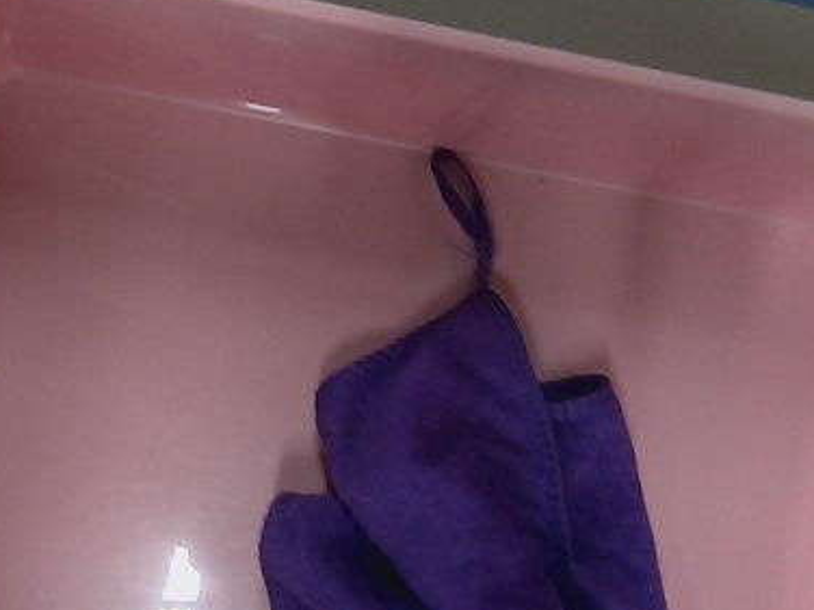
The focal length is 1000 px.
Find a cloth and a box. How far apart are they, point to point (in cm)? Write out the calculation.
Cloth: pixel (466, 595), depth: about 29.1 cm
Box: pixel (85, 208), depth: about 31.9 cm
Difference across the image: about 16.4 cm
Depth difference = 31.9 - 29.1 = 2.8 cm
Distance = sqrt(difference across the image^2 + depth difference^2) = sqrt(16.4^2 + 2.8^2) = 16.6 cm
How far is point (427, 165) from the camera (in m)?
0.328
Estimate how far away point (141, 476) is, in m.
0.318
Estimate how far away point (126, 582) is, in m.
0.317
